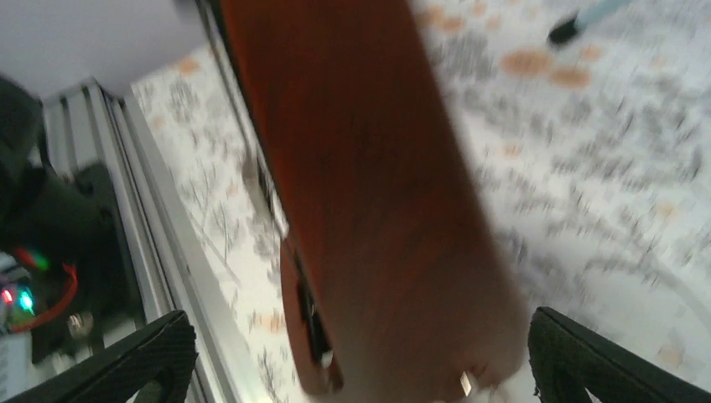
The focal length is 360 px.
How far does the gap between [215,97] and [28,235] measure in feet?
0.734

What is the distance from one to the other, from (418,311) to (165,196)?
0.965ft

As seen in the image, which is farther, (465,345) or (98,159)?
(98,159)

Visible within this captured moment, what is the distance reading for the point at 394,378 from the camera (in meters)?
0.130

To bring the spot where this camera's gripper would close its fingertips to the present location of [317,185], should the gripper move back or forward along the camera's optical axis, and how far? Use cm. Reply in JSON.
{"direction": "back", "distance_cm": 2.3}

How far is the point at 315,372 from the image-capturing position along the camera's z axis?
0.434 feet

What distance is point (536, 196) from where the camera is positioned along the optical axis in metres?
0.238

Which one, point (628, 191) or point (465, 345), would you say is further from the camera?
point (628, 191)

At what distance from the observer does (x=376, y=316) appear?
10.3 centimetres

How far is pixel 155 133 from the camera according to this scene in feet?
1.269

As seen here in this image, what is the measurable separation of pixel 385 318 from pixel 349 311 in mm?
12

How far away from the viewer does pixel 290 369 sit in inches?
8.08

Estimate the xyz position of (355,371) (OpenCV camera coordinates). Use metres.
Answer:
(-0.001, 0.056, 0.120)

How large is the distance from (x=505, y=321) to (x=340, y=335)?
0.198ft

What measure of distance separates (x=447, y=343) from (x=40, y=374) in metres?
0.266

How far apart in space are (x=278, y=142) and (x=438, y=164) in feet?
0.109

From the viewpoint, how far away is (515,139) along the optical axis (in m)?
0.271

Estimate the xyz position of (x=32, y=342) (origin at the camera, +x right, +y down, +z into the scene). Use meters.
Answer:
(-0.217, 0.092, 0.239)

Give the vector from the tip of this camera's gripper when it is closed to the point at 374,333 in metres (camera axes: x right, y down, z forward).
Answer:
(0.003, 0.005, 0.013)

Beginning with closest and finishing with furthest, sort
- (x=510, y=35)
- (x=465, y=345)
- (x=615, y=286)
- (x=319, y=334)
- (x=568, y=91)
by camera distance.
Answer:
1. (x=465, y=345)
2. (x=319, y=334)
3. (x=615, y=286)
4. (x=568, y=91)
5. (x=510, y=35)

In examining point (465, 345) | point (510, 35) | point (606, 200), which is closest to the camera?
point (465, 345)

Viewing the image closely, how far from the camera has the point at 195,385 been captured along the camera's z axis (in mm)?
210

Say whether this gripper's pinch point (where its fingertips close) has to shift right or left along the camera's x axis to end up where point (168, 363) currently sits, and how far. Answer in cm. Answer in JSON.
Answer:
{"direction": "left", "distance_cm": 4.6}

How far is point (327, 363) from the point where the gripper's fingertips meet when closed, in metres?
0.050

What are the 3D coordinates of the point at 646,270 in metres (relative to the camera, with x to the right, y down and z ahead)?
(0.158, 0.036, 0.195)

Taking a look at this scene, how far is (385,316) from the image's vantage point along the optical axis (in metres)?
0.104

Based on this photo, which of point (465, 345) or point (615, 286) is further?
point (615, 286)
